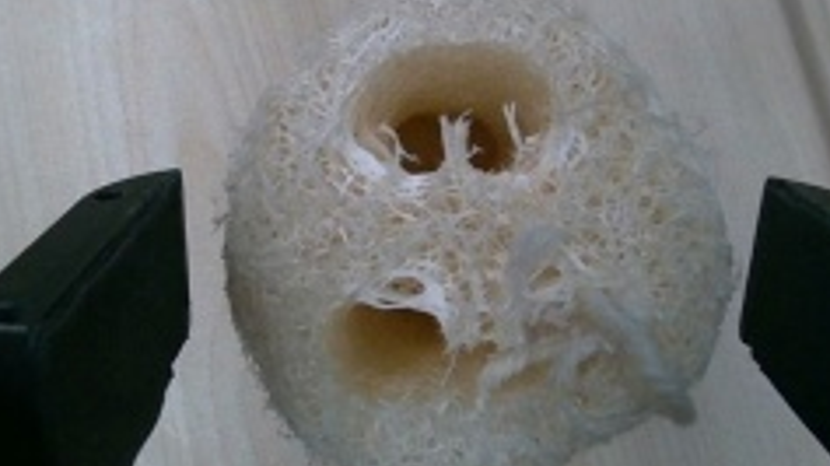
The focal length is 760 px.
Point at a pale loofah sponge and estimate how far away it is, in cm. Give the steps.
Pixel: (481, 254)
Opposite edges: (361, 3), (564, 462)
Size in pixels = √((564 - 361)² + (462 - 3)²) = 502 px
Physical size ≈ 5.9 cm
Distance from the camera = focal length × physical size / size in pixels = 760 × 5.9 / 502 = 8.9 cm
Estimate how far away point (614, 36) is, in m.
0.17
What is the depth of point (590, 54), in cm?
9.0
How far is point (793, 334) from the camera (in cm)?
8.9
